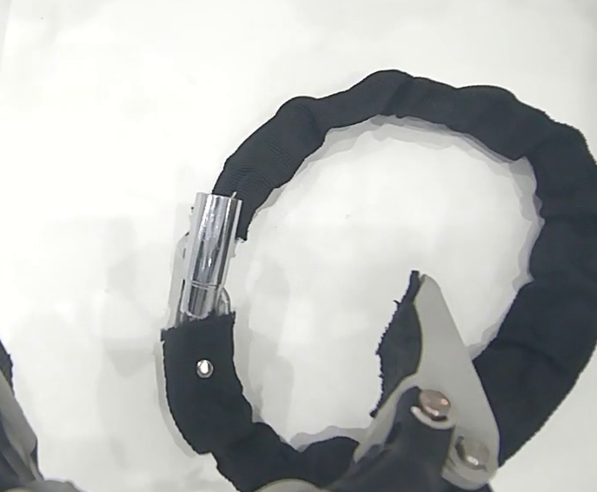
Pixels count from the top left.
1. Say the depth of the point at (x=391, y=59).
25.7 cm
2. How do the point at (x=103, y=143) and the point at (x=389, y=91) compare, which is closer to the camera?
the point at (x=103, y=143)
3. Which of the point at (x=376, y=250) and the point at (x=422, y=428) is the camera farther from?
the point at (x=376, y=250)
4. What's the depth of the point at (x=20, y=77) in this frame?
19.3 cm
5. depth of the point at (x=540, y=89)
27.8 cm
